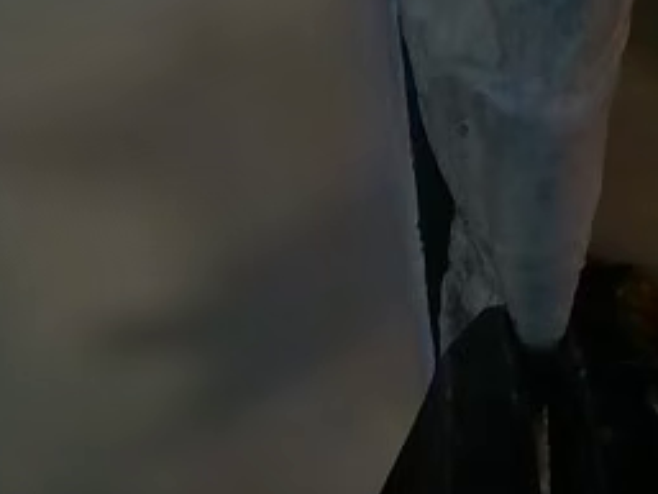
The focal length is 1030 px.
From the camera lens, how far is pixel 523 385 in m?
0.083

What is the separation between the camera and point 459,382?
0.272ft

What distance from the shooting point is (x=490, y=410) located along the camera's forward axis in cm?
8.0

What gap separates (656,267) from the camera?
2.671 ft

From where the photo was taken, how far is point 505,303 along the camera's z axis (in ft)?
0.295

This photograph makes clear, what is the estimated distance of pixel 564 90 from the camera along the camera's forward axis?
0.075m

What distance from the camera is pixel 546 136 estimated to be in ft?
0.256
